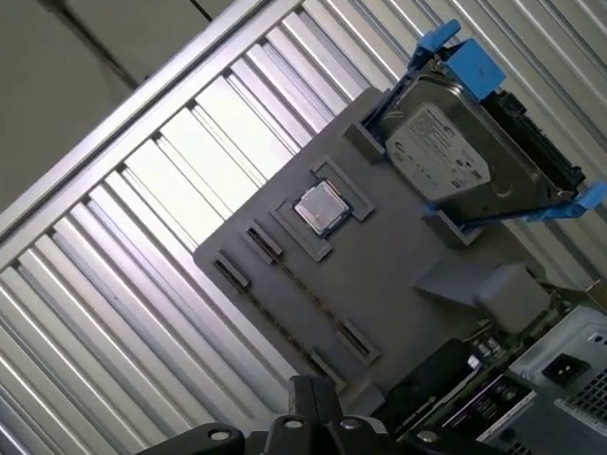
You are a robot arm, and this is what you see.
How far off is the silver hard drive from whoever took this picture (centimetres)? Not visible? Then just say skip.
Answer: 28.8 cm
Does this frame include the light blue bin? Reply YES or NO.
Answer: NO
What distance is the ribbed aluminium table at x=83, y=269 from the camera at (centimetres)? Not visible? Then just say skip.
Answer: 36.7 cm
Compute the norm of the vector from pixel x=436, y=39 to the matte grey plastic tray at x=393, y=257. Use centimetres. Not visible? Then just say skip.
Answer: 19.0 cm
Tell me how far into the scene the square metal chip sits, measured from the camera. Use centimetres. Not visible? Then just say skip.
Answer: 36.1 cm
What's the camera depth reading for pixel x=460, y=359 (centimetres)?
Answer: 30.9 cm
